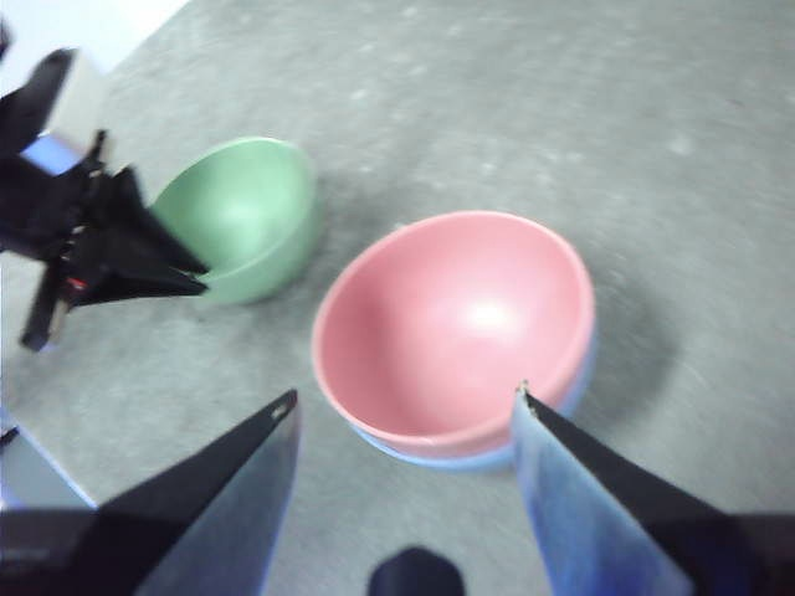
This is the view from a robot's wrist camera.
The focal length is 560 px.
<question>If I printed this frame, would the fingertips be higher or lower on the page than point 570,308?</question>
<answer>In the frame, the fingertips appear lower than point 570,308.</answer>
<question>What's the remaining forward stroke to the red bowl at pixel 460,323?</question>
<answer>The red bowl at pixel 460,323: 0.223 m.</answer>
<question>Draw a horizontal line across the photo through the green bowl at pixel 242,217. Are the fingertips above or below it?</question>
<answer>The fingertips appear below the green bowl at pixel 242,217 in the photo.</answer>
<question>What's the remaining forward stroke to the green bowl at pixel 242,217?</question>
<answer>The green bowl at pixel 242,217: 0.389 m.</answer>
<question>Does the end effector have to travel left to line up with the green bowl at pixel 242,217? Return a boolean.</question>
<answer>True</answer>
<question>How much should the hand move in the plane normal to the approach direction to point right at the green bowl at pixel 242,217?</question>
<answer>You'd move 0.149 m to the left and 0.046 m down.</answer>
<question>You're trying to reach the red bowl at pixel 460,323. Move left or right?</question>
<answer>Right, that's it.</answer>
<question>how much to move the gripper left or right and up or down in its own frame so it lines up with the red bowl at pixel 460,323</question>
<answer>The alignment correction needed for the red bowl at pixel 460,323 in the end effector's frame is 0.036 m to the right and 0.078 m down.</answer>
